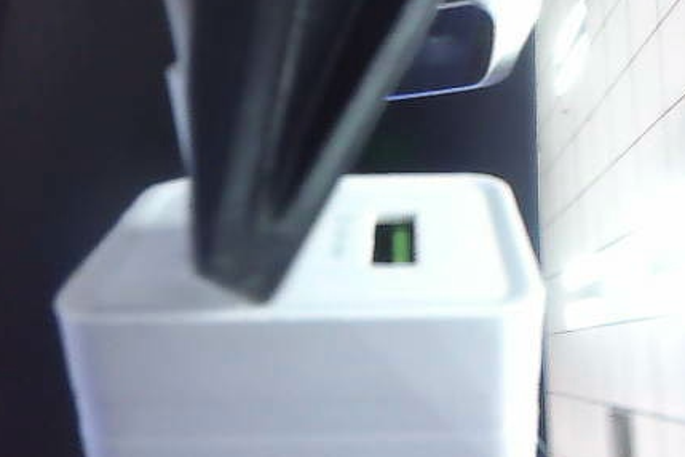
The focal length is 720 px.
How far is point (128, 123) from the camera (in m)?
0.48
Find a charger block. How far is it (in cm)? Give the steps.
Position in the image: (305, 401)
Opposite edges: (64, 352), (540, 352)
Span in the image = 540 - 64 = 476 px
Real span ≈ 4.7 cm
Distance from the camera = focal length * real span / span in the image = 720 * 4.7 / 476 = 7.1 cm
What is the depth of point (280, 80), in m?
0.07
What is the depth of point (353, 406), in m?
0.07
